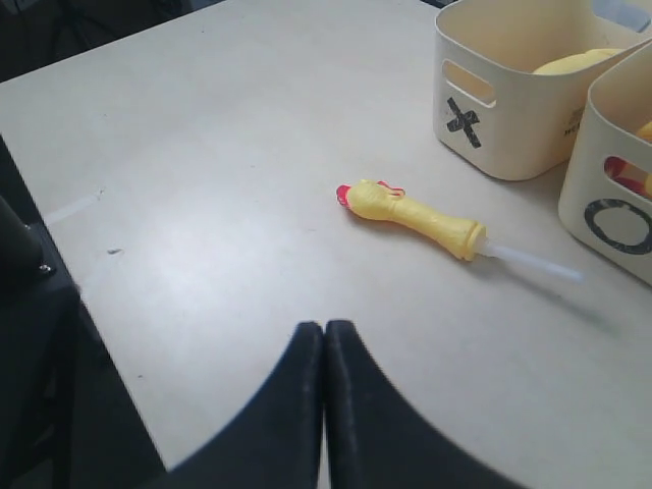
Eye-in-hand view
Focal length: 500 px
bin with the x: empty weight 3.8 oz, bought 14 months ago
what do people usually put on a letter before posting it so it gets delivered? a stamp and an address
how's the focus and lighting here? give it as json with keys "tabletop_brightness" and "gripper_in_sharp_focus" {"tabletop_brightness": "bright", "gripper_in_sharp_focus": false}
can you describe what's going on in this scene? a yellow rubbery-looking object with a red tip and a whitish tube sticking out of one end is lying on a pale tabletop. two cream bins with handle holes stand at the upper right, one marked with a black x and the other with a black circle. dark gripper parts poke in from the bottom, and there's dark equipment along the left.
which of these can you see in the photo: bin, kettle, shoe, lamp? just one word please bin
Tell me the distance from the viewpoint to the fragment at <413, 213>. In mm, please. 516 mm.
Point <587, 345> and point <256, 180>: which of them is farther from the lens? Point <256, 180>.
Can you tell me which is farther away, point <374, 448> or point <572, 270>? Point <572, 270>.
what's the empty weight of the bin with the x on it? 3.8 oz
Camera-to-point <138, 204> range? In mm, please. 602 mm.
